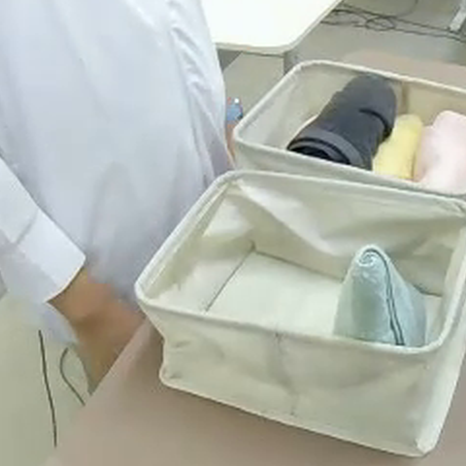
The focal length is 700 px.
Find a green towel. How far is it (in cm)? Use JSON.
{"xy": [381, 309], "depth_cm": 55.3}
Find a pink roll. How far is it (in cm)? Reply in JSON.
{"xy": [455, 144], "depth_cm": 81.2}
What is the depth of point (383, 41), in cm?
347.7
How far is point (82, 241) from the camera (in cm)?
76.7
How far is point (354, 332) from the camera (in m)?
0.572
